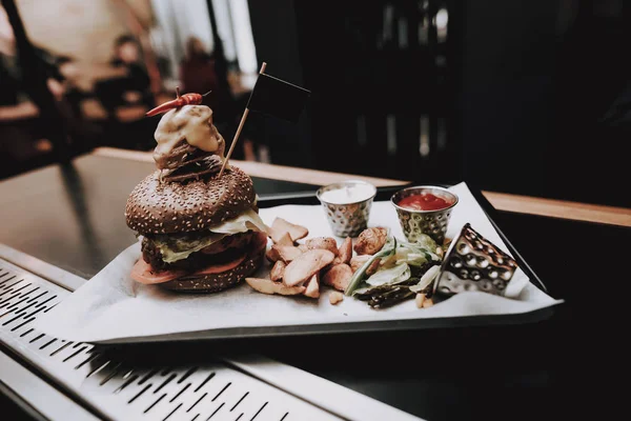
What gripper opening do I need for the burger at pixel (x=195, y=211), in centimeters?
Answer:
The burger at pixel (x=195, y=211): about 11.1 cm.
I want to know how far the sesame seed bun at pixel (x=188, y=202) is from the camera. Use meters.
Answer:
Somewhere near 0.423 m.
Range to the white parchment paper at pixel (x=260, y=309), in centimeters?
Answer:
Close to 40.8 cm.
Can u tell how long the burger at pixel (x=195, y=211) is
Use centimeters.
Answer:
15.8 cm or so.
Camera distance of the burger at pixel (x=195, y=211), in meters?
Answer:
About 0.419 m from the camera.
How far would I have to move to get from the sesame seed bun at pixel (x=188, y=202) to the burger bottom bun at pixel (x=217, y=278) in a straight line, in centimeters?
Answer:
My estimate is 6.8 cm.
